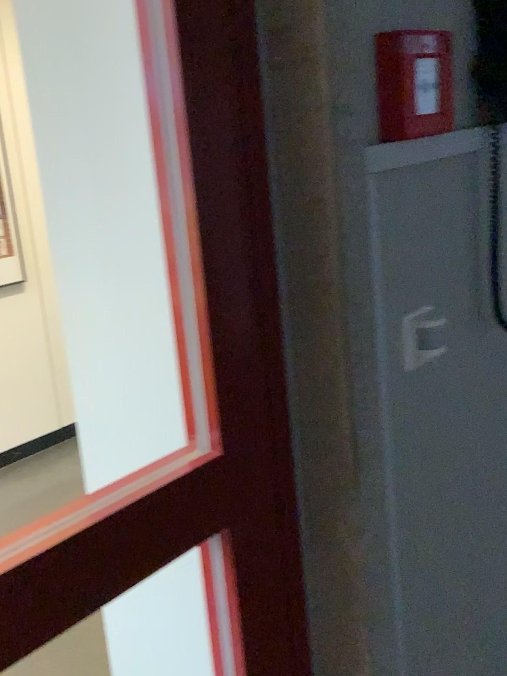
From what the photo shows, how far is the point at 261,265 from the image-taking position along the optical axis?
982 millimetres

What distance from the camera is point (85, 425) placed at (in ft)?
5.11

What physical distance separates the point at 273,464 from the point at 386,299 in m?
0.27

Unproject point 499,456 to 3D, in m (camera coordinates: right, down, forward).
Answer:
(0.45, 0.22, 1.55)

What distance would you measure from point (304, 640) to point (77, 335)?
683mm

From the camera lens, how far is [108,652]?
1769mm

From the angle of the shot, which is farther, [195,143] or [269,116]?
[269,116]

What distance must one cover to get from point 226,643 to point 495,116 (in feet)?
2.73

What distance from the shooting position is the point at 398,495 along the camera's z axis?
46.3 inches

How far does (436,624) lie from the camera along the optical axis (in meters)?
1.37

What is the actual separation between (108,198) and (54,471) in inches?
105

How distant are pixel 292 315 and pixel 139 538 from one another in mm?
328

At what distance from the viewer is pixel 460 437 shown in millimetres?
1343

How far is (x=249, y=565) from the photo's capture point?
1032 mm

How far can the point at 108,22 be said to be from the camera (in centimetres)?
124

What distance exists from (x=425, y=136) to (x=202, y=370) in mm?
440

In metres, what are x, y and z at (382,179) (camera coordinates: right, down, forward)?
(0.17, -0.21, 1.07)

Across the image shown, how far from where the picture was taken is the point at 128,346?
4.85 ft

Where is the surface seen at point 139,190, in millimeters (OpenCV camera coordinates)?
(-185, -240, 1345)
